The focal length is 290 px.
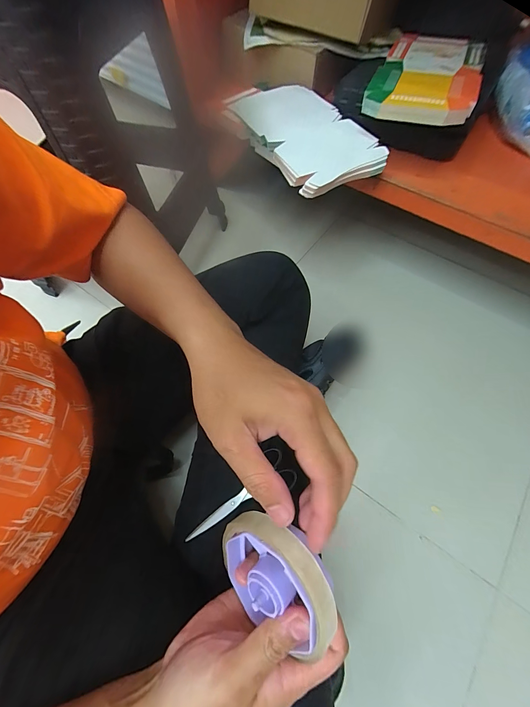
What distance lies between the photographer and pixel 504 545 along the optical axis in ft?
1.544

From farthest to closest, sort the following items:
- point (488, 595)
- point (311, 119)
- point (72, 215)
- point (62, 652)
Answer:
point (311, 119)
point (488, 595)
point (62, 652)
point (72, 215)

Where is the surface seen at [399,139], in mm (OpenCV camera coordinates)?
(263, -419, 567)

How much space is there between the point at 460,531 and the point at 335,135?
79.8cm

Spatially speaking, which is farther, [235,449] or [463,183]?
[463,183]

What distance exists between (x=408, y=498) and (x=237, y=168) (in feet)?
2.795

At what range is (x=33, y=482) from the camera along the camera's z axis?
23.4cm

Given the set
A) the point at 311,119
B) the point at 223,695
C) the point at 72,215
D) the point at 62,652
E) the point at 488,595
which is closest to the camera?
the point at 223,695

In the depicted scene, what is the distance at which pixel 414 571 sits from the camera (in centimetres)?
45.3

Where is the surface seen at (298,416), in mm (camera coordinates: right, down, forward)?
(19, 36, 166)

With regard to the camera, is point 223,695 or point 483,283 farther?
point 483,283

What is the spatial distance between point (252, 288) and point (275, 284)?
3.3cm

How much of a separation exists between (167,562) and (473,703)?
1.644 ft

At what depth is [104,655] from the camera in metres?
0.273

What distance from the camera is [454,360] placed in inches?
24.73

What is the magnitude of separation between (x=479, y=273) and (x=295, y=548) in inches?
31.19

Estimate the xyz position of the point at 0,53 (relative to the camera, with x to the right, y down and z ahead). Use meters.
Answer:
(-0.274, -0.311, 0.301)

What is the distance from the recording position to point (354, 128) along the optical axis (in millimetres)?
583

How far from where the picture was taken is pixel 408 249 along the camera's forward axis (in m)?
0.721

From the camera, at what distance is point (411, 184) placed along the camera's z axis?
582 mm

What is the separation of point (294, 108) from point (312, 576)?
2.761 feet

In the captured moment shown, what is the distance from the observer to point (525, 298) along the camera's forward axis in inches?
26.28

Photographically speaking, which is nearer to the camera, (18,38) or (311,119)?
(18,38)
